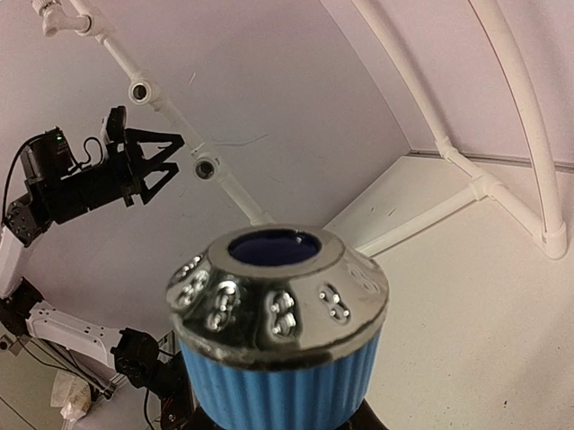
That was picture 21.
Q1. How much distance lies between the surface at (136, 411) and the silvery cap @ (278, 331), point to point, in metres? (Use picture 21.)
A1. approx 0.711 m

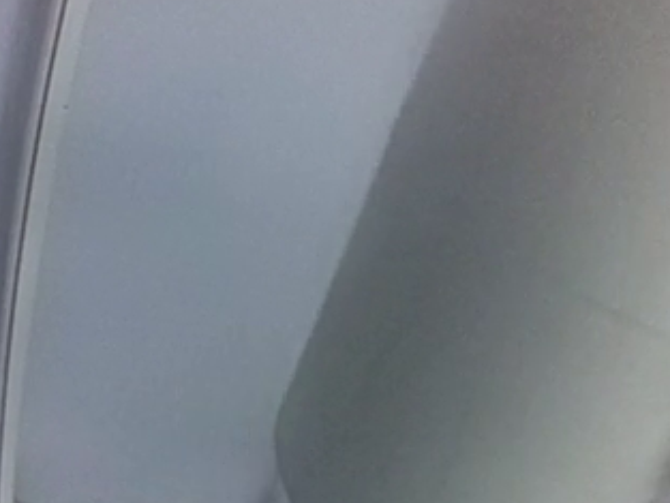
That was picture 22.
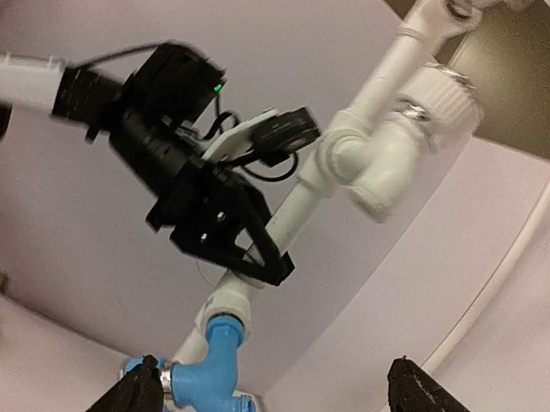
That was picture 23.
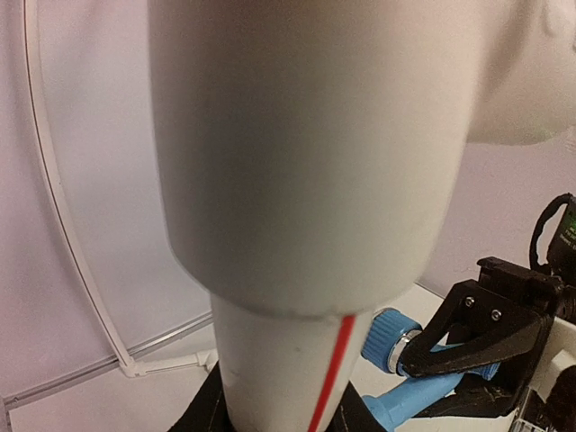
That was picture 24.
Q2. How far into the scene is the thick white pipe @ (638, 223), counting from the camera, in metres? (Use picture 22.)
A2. It's about 0.047 m away.

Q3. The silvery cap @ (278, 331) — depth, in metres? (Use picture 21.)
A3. Roughly 0.050 m from the viewpoint.

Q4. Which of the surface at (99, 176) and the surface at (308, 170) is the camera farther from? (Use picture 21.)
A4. Farther: the surface at (308, 170)

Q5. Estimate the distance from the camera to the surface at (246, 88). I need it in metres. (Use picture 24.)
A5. Estimated at 0.037 m.

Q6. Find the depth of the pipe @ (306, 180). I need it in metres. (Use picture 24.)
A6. Somewhere near 0.040 m.

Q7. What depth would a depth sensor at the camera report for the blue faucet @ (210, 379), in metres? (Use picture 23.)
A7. It's 0.170 m away.

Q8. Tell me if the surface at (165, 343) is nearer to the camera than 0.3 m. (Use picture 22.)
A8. No

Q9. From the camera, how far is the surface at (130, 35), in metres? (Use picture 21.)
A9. Maybe 0.524 m.

